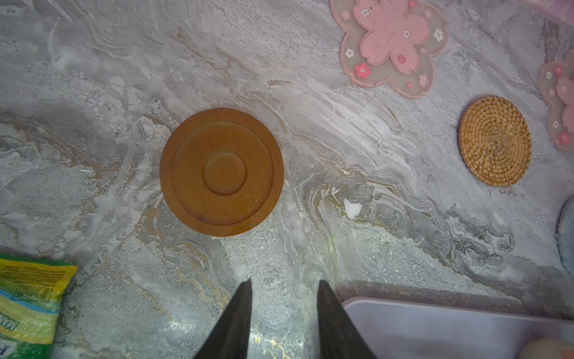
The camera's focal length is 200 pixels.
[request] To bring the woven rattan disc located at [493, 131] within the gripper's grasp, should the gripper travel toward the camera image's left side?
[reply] No
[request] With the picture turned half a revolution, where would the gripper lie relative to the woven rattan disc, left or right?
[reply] Right
